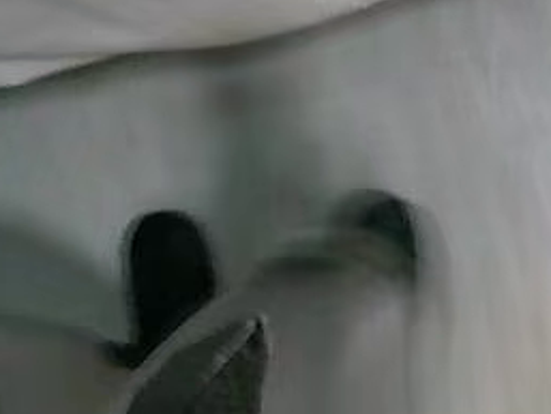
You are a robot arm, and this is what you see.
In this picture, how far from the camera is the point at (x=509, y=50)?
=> 0.579 meters
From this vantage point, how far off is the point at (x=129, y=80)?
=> 0.643 meters
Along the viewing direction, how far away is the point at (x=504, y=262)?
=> 0.591 meters
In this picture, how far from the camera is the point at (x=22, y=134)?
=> 0.665 meters
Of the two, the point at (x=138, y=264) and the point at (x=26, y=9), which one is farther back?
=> the point at (x=138, y=264)
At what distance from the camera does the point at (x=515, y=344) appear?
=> 0.595 meters
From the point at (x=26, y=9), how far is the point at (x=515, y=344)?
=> 0.382 meters
